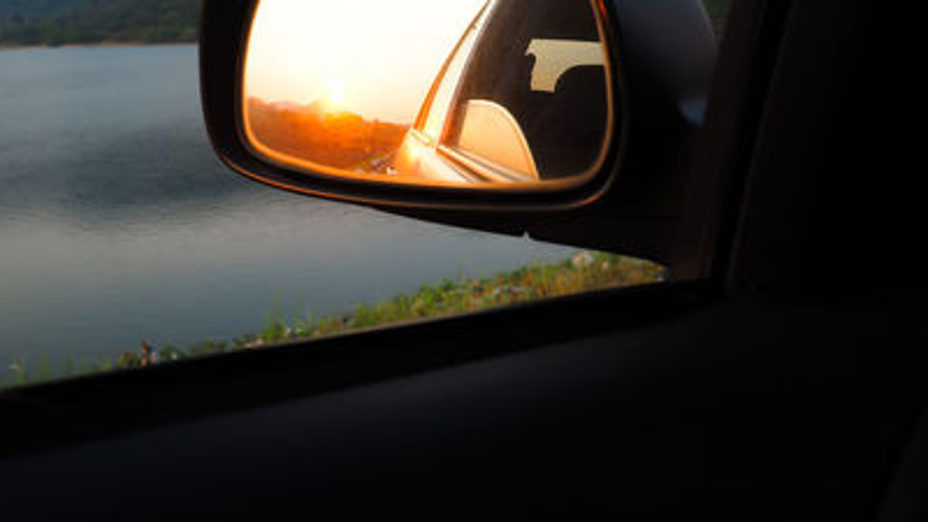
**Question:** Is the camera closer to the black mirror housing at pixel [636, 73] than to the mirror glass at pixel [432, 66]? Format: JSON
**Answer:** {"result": true}

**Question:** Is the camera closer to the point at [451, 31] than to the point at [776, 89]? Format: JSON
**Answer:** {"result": false}

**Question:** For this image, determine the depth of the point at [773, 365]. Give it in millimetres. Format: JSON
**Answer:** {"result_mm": 441}

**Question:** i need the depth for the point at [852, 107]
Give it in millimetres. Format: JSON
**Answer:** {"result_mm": 447}

